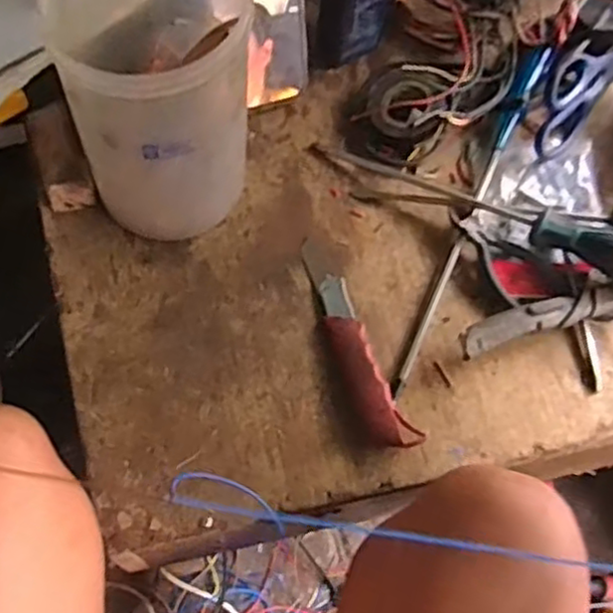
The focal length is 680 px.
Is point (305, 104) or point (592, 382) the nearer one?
point (592, 382)

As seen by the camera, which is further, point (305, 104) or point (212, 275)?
point (305, 104)

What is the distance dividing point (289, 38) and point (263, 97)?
0.163ft

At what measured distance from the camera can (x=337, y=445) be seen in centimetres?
51.6

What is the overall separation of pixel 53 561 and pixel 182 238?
0.293 m

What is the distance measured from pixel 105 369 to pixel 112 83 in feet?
0.668

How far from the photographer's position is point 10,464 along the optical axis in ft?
1.290

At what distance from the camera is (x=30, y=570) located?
15.40 inches

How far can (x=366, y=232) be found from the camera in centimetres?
61.0

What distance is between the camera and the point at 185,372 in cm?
53.1

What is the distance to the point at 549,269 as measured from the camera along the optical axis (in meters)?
0.599

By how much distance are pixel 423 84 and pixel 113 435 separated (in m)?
0.398

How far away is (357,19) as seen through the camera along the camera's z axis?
658 millimetres

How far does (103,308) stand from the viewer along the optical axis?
1.815 feet

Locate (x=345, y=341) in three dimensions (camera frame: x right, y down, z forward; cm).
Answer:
(2.7, 3.1, 53.7)

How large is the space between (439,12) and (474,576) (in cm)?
51.8

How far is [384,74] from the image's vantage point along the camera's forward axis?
677mm

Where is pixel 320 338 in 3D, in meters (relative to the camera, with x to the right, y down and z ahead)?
(0.008, 0.030, 0.552)

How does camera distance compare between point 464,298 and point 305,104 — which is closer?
point 464,298

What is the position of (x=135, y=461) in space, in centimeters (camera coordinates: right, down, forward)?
(-13.0, 11.9, 49.0)

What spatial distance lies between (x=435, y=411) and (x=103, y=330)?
271 millimetres
